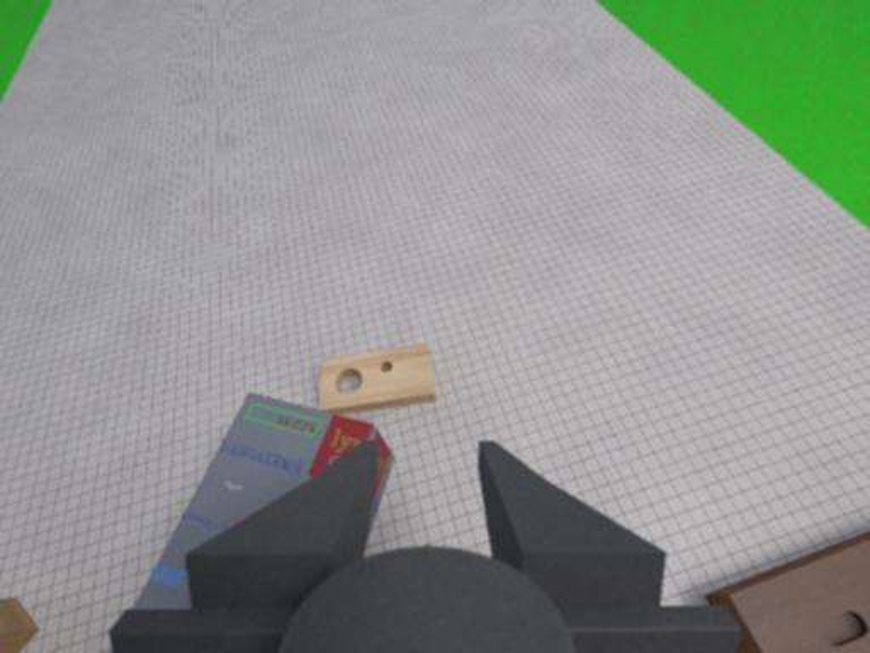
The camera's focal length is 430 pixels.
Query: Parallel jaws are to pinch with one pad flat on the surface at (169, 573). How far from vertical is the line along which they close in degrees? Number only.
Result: 0
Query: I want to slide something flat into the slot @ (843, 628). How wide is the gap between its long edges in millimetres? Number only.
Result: 10
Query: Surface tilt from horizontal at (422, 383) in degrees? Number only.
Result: 1
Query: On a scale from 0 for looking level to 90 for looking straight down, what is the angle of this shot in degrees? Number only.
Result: 57
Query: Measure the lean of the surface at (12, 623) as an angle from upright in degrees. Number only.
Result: 1
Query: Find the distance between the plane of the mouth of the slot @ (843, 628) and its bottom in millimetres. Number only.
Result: 6
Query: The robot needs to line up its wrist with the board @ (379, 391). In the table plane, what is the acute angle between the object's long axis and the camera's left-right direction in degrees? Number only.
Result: 6
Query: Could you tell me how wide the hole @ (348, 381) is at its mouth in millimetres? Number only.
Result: 21
